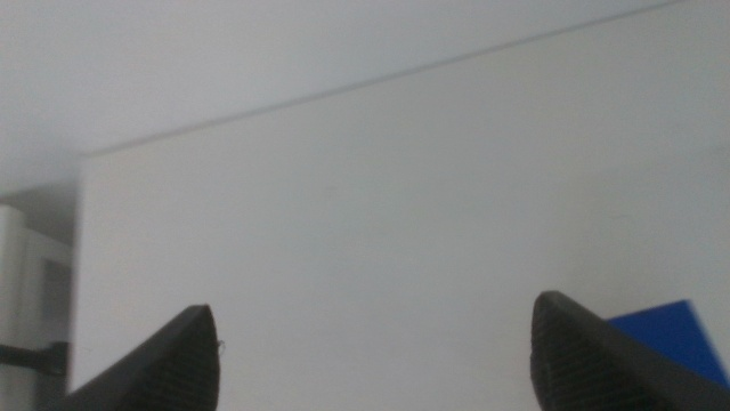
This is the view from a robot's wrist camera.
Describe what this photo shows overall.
A blurry view looks onto a plain, pale surface with a straight edge running across the upper part. Two dark gripper fingers reach in from the bottom, with a blue object partly hidden behind the right one. At the left edge there are some white parts and a dark bar.
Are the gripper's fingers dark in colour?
Yes, they look black.
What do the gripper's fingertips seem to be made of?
They seem to be made of a dark plastic or rubber, though the blur makes it hard to be certain.
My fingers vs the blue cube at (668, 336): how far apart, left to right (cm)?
15.7cm to the right.
